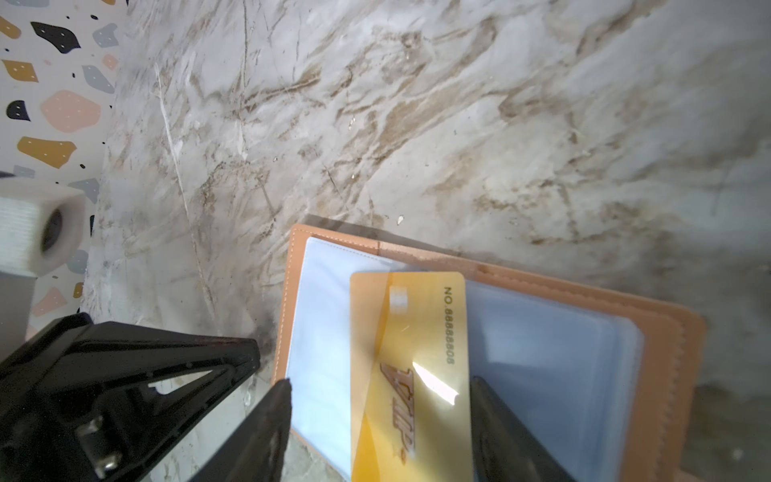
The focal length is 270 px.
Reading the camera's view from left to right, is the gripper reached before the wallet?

Yes

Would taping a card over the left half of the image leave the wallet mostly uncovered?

Yes

